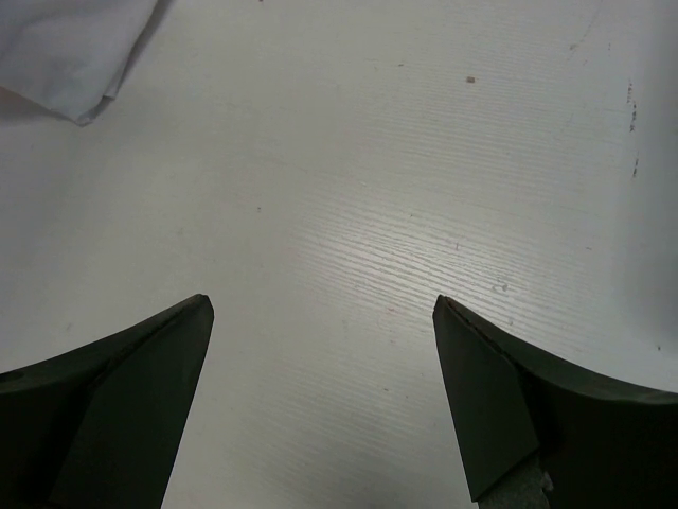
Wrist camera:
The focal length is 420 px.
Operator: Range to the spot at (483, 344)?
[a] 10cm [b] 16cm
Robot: [a]
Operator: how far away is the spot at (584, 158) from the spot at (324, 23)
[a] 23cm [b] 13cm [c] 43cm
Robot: [a]
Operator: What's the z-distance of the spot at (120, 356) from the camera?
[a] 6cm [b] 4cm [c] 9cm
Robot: [c]
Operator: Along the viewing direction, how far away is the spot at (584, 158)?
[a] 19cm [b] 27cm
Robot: [b]
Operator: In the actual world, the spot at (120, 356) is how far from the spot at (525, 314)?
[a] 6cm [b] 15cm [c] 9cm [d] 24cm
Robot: [d]
